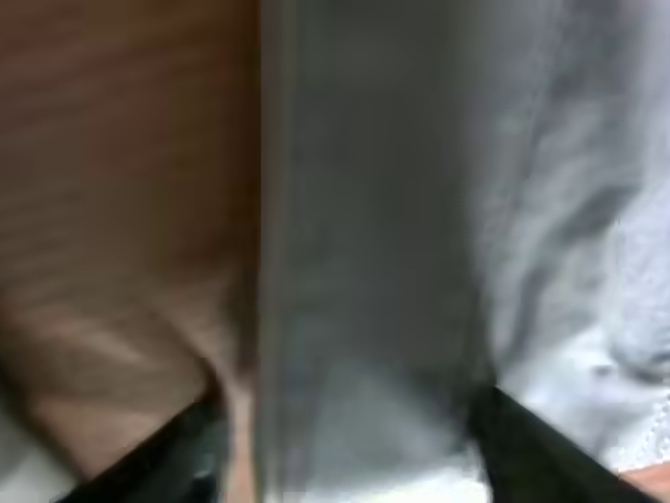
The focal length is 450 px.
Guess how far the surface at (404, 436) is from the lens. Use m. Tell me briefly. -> The depth of the surface at (404, 436) is 0.111 m.
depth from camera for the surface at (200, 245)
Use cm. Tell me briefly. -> The surface at (200, 245) appears at a camera distance of 8.1 cm.
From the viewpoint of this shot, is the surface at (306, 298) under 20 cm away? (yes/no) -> yes
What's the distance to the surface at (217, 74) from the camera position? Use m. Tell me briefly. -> The distance between the lens and the surface at (217, 74) is 0.070 m.
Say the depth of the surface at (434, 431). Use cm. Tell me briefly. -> The camera is separated from the surface at (434, 431) by 11.2 cm.
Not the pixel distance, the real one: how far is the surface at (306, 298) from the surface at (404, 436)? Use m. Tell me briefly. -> Taking depth into account, the surface at (306, 298) and the surface at (404, 436) are 0.047 m apart.
